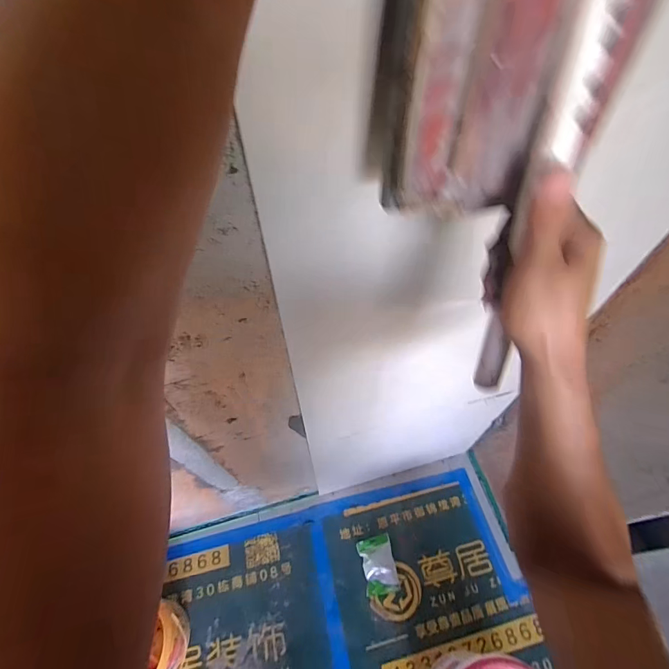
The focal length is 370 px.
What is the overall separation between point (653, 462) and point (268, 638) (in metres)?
1.149

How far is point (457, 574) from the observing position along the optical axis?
125.2cm

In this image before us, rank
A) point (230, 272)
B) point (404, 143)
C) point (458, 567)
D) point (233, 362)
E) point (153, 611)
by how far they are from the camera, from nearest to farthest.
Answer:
1. point (153, 611)
2. point (404, 143)
3. point (230, 272)
4. point (233, 362)
5. point (458, 567)

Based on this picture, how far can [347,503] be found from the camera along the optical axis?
1361 millimetres

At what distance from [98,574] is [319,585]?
1.340 m

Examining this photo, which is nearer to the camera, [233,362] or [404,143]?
[404,143]

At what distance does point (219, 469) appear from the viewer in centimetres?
95.3

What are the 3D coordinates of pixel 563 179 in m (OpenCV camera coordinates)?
(0.145, -0.098, 0.237)

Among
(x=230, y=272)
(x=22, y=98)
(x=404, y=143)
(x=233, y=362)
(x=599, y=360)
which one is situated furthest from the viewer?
(x=599, y=360)

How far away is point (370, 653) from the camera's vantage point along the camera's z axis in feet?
3.711

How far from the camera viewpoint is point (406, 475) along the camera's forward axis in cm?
145.4

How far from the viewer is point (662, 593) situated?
124.0 cm

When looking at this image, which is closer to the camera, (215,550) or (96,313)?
(96,313)

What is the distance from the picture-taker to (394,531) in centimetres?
132.5

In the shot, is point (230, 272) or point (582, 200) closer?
point (230, 272)

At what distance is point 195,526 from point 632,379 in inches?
51.18

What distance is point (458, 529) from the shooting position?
133.2 cm

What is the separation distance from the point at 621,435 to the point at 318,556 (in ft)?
3.239

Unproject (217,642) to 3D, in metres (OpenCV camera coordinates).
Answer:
(-0.358, 0.938, 1.142)

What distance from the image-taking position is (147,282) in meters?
0.132

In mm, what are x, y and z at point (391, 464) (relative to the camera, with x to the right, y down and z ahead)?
(222, 506, 1464)

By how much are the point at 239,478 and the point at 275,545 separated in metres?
0.444

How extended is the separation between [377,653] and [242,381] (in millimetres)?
1062
